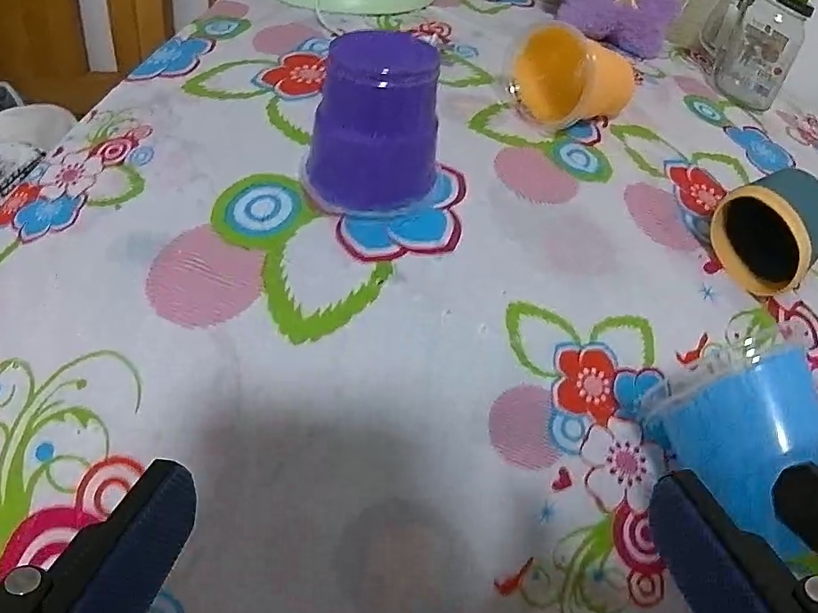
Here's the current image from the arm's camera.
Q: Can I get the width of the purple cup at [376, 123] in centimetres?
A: 6.0
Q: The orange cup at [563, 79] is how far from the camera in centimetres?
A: 35.6
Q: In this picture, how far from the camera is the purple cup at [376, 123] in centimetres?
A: 24.0
